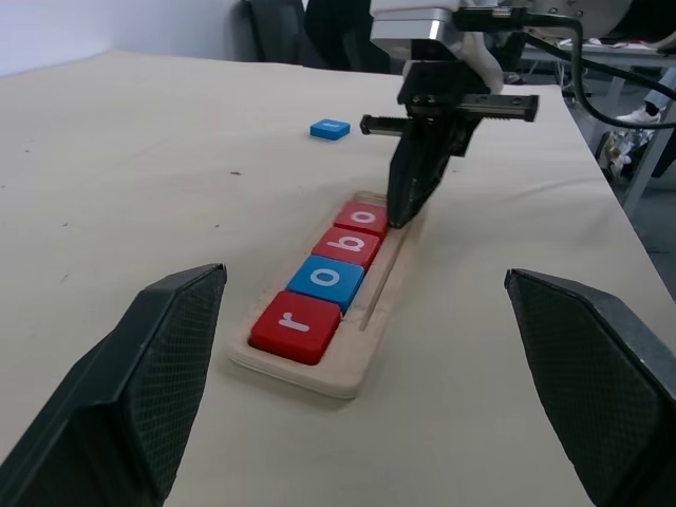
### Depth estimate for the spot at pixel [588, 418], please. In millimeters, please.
70 mm

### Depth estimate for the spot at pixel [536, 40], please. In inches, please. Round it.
10 in

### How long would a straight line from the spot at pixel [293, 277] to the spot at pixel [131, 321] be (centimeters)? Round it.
15 cm

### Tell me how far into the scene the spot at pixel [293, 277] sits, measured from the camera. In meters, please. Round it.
0.22 m

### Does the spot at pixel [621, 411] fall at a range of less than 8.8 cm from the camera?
Yes

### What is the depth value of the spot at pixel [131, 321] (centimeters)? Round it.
7 cm

